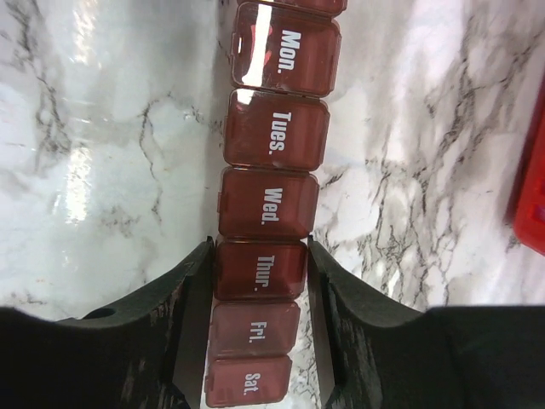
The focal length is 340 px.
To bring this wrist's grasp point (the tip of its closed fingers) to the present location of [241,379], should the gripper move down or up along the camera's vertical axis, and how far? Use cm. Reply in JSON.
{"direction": "down", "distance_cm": 5.9}

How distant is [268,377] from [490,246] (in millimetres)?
162

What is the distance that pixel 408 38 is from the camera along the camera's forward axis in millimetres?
163

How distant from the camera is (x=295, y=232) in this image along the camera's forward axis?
0.450 ft

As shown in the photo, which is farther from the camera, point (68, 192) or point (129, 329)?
point (68, 192)

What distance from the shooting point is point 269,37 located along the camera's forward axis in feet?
0.379

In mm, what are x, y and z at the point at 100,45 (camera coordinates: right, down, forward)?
(-71, -66, 135)

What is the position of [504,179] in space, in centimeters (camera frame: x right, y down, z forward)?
(13.9, -1.6, 20.0)

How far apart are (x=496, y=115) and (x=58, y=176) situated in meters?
0.226

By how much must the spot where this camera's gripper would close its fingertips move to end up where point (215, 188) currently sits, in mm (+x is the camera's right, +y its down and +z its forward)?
(-23, -28, 13)

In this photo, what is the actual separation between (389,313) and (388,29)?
14.3 cm

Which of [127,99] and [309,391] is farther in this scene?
[309,391]

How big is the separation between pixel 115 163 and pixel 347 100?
114mm

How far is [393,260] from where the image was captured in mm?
198

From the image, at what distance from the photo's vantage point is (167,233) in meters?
0.163

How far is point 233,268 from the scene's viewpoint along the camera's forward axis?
0.443ft

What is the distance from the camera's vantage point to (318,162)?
133 millimetres

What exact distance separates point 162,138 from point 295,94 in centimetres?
6.5

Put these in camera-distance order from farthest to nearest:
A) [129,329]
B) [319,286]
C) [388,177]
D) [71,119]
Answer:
1. [388,177]
2. [71,119]
3. [319,286]
4. [129,329]

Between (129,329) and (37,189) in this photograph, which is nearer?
(129,329)

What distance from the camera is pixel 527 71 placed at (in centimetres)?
18.2

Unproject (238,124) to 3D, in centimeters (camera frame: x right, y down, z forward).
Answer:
(-1.3, -2.9, 12.1)

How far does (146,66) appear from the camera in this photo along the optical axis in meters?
0.141

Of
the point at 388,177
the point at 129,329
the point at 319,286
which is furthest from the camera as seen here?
the point at 388,177

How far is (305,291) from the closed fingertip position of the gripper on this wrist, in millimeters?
55

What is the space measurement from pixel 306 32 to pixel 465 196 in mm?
140

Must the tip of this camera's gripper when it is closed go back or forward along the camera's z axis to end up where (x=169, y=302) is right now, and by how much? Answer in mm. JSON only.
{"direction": "back", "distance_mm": 65}
